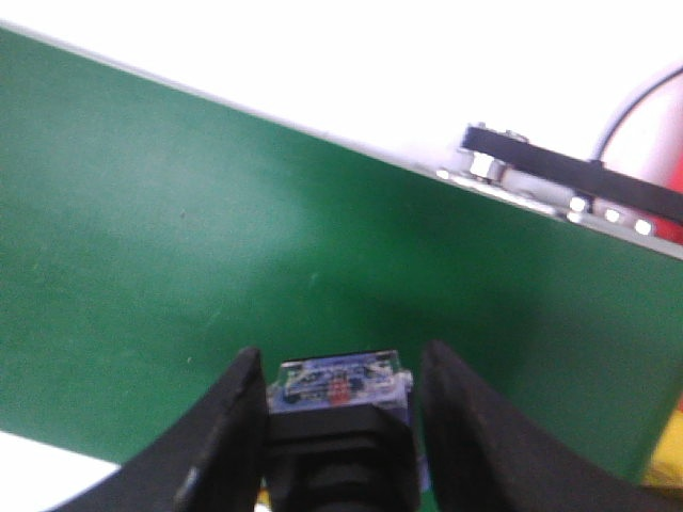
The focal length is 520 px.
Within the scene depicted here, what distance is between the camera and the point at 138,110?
0.603 ft

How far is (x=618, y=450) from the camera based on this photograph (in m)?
0.214

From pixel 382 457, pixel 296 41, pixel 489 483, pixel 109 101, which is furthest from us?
pixel 296 41

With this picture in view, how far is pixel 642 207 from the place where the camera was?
0.663 ft

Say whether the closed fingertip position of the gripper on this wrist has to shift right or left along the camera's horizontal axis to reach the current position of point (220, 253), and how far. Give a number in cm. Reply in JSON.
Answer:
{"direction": "left", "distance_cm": 4.7}

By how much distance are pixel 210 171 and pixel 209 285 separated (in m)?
0.042

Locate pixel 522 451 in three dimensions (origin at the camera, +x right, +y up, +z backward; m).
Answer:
(0.025, -0.028, -0.072)

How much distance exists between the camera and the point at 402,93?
0.827 feet

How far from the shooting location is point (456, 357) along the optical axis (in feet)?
0.344

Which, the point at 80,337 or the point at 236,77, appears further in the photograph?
the point at 236,77

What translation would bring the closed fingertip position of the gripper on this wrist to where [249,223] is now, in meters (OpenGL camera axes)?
(-0.036, 0.039, -0.076)

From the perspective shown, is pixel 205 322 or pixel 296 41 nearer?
pixel 205 322

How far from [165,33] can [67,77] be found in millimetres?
76

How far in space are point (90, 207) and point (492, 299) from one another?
0.152 meters

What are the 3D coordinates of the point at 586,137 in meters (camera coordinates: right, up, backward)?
(0.121, 0.052, -0.258)

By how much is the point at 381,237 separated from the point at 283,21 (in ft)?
0.393

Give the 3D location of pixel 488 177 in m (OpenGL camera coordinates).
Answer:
(0.063, 0.028, -0.220)

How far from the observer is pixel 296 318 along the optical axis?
0.201m

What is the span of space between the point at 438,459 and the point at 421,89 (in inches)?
7.53

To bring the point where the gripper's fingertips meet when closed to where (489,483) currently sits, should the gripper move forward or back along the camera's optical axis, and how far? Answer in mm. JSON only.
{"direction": "back", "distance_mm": 47}

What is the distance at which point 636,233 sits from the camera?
196mm

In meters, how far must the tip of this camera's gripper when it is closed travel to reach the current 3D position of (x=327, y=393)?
0.007

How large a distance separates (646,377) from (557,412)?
0.037 meters

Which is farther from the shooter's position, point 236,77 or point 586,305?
point 236,77

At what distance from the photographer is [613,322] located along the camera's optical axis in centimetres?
20.4

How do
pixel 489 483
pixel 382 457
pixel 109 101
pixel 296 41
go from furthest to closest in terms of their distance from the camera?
1. pixel 296 41
2. pixel 109 101
3. pixel 382 457
4. pixel 489 483

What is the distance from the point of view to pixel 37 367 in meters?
0.201
